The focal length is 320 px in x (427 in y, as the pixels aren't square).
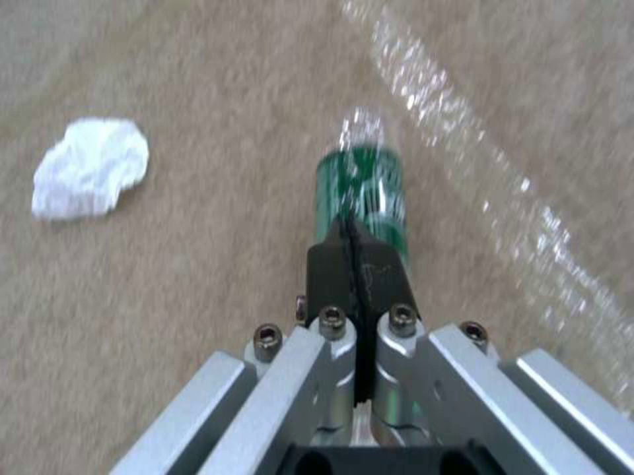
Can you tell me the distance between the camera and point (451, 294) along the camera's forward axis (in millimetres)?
223

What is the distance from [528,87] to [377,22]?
0.467 feet

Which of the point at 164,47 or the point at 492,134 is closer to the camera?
the point at 492,134

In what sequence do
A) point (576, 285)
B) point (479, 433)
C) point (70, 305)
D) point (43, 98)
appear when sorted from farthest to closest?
1. point (43, 98)
2. point (70, 305)
3. point (576, 285)
4. point (479, 433)

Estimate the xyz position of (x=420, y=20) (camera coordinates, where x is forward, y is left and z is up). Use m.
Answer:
(0.303, -0.097, 0.155)

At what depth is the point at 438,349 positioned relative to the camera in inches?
2.99

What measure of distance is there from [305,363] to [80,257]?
33.2 centimetres

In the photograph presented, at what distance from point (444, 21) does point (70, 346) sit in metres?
0.405

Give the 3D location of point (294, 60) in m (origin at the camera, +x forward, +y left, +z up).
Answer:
(0.325, 0.024, 0.135)

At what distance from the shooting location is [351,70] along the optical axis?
0.303 meters

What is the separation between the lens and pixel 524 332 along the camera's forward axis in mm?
206

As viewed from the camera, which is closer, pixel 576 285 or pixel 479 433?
pixel 479 433

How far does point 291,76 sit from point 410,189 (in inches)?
5.90

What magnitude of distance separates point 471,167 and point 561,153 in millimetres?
62

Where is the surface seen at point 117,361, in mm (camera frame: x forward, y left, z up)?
(270, 169, -78)

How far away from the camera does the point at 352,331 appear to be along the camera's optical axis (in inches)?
3.65

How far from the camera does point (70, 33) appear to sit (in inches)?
17.27

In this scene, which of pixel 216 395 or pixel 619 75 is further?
pixel 619 75

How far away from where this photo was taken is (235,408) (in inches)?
2.83

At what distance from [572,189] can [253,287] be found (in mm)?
241

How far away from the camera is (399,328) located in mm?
90

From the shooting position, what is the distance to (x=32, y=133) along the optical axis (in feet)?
1.276

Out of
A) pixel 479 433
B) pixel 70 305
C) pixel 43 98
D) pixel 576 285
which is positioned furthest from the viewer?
pixel 43 98
